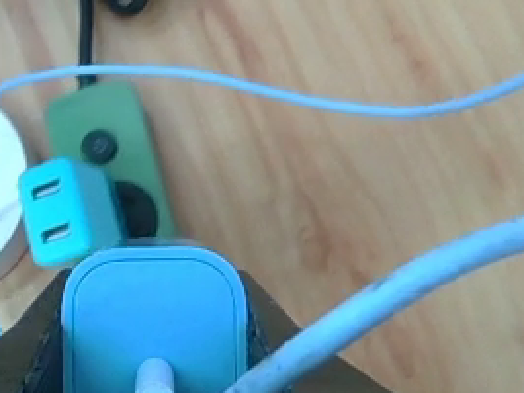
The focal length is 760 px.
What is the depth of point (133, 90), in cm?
35.5
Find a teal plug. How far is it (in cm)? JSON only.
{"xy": [71, 218], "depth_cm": 29.1}
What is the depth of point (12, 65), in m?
0.393
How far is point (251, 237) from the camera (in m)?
0.362
